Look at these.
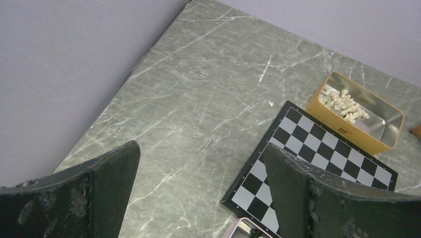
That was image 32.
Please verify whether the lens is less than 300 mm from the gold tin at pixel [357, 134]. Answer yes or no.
no

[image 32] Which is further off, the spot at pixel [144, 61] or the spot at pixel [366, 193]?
spot at pixel [144, 61]

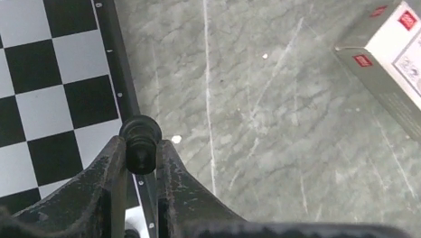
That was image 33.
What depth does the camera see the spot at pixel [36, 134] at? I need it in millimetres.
247

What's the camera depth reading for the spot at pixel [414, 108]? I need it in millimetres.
330

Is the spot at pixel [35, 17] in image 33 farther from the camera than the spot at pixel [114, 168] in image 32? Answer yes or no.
yes

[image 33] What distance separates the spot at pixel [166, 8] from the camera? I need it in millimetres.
289

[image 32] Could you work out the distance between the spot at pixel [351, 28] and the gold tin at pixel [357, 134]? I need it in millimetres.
296

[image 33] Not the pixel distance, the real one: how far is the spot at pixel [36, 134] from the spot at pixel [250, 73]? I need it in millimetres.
167

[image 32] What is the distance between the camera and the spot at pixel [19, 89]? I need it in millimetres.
289

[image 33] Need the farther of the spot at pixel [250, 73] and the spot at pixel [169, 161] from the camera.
spot at pixel [250, 73]

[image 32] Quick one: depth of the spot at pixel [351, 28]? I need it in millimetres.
565

